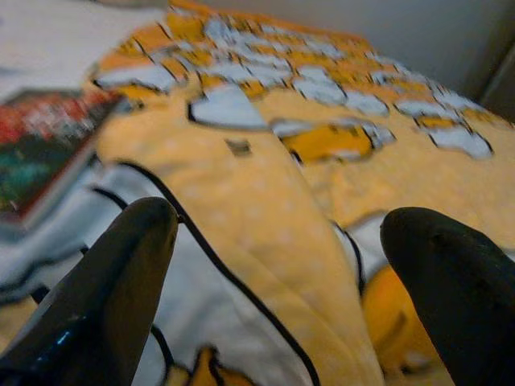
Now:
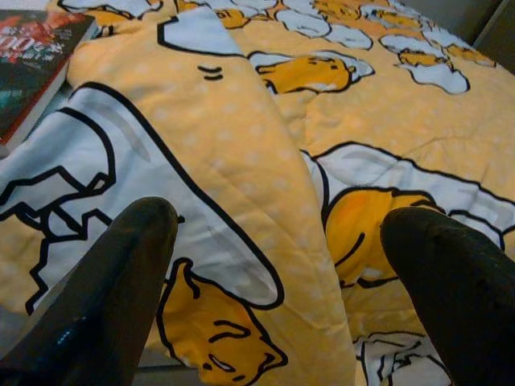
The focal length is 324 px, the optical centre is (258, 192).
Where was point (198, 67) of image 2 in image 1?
[226, 142]
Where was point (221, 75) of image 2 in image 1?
[249, 150]
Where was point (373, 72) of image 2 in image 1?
[394, 138]
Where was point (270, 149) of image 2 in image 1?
[302, 226]
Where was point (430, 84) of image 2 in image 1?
[451, 148]
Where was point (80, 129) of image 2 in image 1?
[107, 206]
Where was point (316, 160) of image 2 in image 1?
[347, 232]
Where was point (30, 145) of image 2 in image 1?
[56, 225]
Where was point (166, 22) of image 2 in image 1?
[193, 97]
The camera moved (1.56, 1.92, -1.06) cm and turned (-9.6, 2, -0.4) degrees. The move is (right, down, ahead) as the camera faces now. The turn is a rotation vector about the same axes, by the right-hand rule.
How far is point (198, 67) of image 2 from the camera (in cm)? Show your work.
In image 1: (226, 142)
Lens distortion: small
With the camera's turn undone = (226, 142) rotated by (9.6, -2, 0.4) degrees = (213, 84)
Parallax in y = 84 - 67 = 17 px
Pixels from centre = 84 - 192 = -108 px
Depth = (focal length * move down - pixels from centre * move ahead) / parallax = (324 * 1.92 - (-108) * (-1.06)) / 17 = (622.08 - 114.48) / 17 = 507.6 / 17 = 29.9 cm
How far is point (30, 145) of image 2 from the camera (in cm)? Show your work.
In image 1: (56, 225)
Lens distortion: small
With the camera's turn undone = (56, 225) rotated by (9.6, -2, 0.4) degrees = (40, 169)
Parallax in y = 169 - 145 = 24 px
Pixels from centre = 169 - 192 = -23 px
Depth = (focal length * move down - pixels from centre * move ahead) / parallax = (324 * 1.92 - (-23) * (-1.06)) / 24 = (622.08 - 24.38) / 24 = 597.7 / 24 = 24.9 cm
